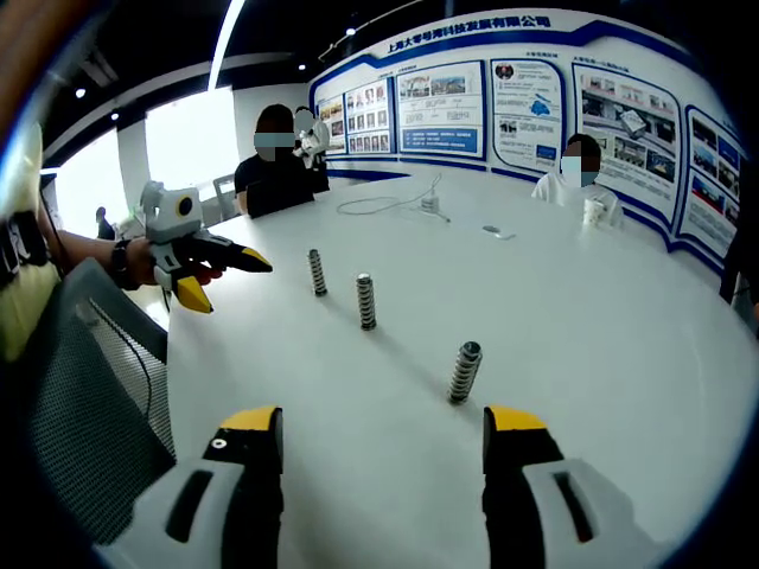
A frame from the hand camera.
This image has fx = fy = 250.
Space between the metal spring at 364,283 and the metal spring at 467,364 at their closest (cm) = 10.2 cm
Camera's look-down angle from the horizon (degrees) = 32 degrees
